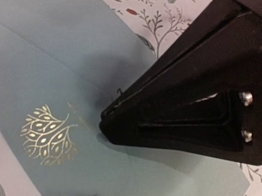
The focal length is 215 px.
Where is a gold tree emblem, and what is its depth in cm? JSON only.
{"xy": [48, 135], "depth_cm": 10.7}
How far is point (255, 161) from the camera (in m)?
0.08
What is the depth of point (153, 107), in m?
0.08
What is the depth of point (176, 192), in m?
0.11
